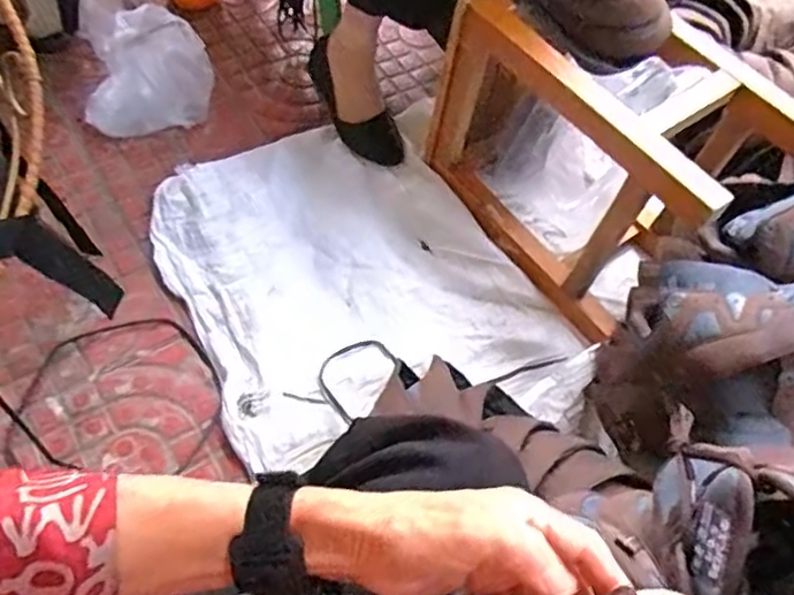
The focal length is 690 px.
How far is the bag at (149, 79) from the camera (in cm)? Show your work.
Edge pixels: (147, 3), (147, 135)
Actual size: about 20.8 cm
Size in the image = 135 - 3 = 132 px
Depth = focal length * actual size / size in the image = 690 * 20.8 / 132 = 108.7 cm
